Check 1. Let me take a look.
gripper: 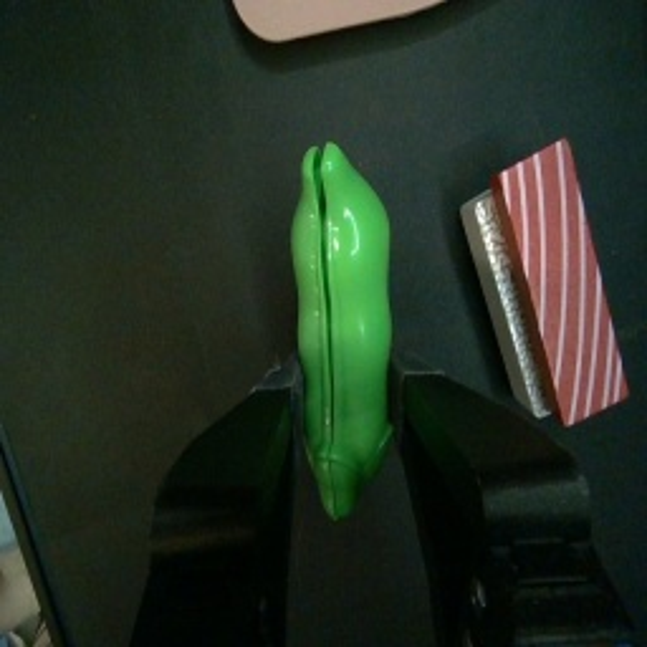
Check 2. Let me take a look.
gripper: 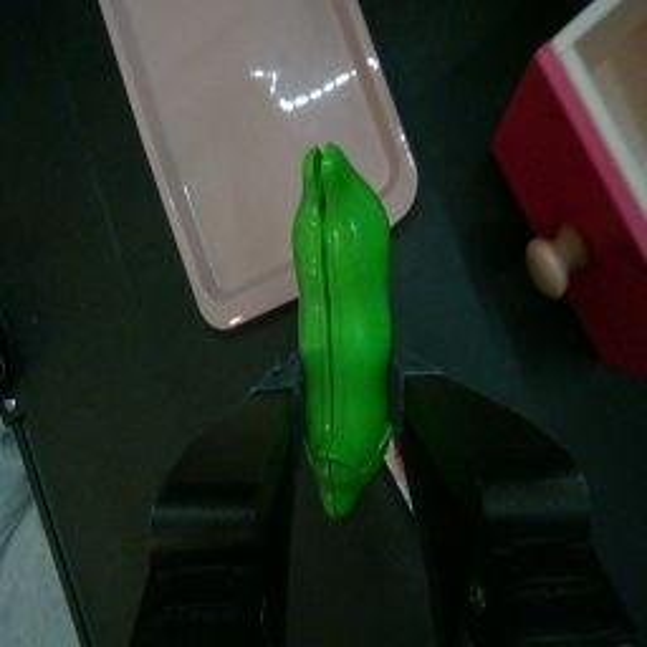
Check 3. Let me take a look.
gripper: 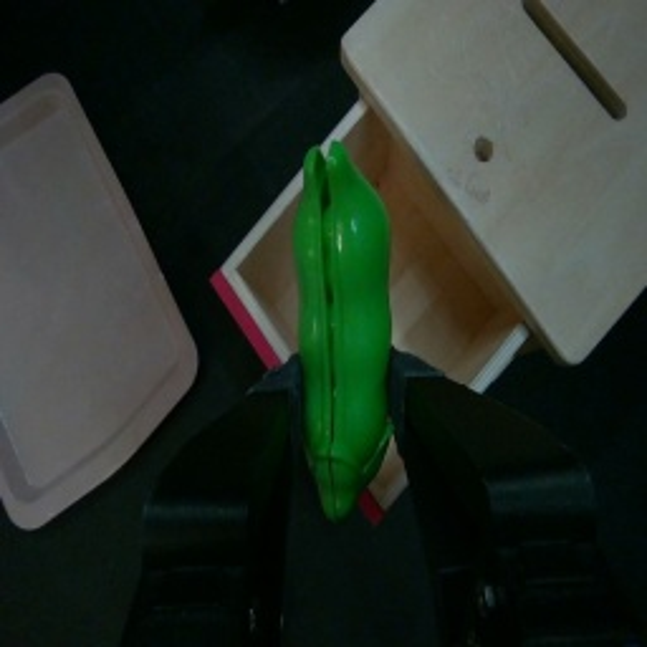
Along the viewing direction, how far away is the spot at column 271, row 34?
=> 0.302 meters
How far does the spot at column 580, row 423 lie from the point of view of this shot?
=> 0.246 meters
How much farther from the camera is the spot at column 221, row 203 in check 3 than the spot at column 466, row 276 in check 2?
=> 0.055 meters
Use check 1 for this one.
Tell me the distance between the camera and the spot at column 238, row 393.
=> 0.176 meters
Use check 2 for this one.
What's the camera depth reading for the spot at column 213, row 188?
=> 0.254 meters
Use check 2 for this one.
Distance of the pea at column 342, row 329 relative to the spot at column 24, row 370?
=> 0.274 meters
